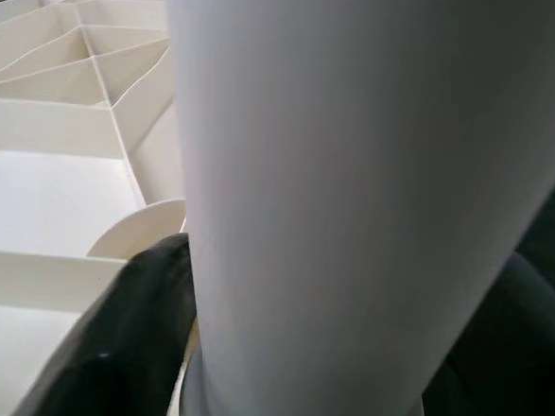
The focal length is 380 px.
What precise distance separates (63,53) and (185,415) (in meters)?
0.375

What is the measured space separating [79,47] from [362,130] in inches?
15.50

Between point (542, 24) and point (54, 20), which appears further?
point (54, 20)

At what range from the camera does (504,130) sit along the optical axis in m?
0.043

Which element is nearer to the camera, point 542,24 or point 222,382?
point 542,24

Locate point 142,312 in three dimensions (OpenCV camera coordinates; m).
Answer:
(-0.021, 0.017, 0.061)

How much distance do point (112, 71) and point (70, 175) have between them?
133 mm

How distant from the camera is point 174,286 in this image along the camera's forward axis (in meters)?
0.068

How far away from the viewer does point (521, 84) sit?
0.040 m

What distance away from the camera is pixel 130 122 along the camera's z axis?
265 millimetres

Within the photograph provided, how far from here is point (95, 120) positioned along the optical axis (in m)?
0.252

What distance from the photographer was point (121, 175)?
0.235 meters

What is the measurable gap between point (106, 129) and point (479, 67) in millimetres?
255

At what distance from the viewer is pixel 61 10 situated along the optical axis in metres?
0.439

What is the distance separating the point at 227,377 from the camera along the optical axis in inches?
2.43

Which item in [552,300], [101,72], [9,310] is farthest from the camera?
[101,72]

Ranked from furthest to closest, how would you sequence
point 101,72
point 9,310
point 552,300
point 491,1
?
point 101,72, point 9,310, point 552,300, point 491,1

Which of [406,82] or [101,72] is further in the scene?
[101,72]

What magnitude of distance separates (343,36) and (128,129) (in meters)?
0.249

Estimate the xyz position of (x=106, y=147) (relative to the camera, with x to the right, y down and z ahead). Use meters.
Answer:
(-0.111, -0.039, 0.248)

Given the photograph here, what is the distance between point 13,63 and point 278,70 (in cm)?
38.4

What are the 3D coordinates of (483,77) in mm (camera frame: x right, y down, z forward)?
(21, -14, 40)

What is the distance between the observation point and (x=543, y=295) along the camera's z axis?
6.1 cm
